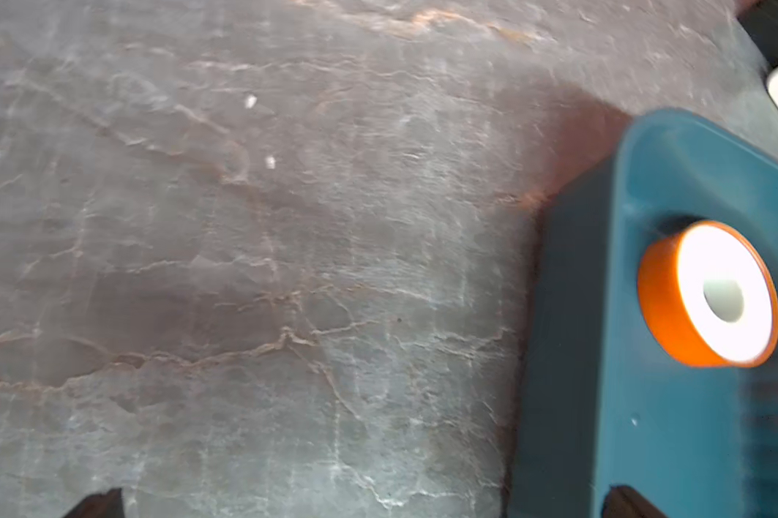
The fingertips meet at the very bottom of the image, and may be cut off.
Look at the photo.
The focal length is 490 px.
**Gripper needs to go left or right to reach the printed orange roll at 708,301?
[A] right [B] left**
A

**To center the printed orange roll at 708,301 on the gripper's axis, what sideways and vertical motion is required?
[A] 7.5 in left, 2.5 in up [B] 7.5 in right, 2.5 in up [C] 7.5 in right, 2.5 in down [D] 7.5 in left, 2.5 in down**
C

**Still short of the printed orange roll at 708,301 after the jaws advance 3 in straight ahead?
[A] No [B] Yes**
B

